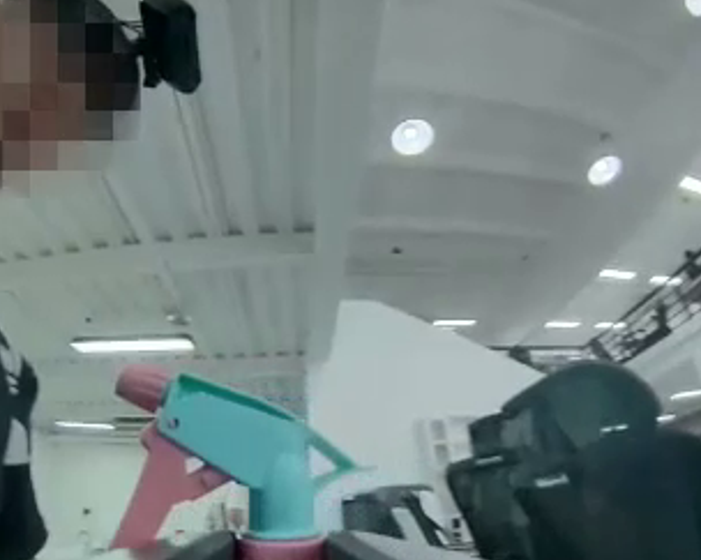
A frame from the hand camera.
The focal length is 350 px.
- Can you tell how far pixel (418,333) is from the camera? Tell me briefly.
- About 14.4 ft.
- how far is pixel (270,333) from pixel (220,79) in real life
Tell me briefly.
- Around 7.8 ft.
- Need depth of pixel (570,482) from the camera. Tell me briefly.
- 1.6 ft or so.
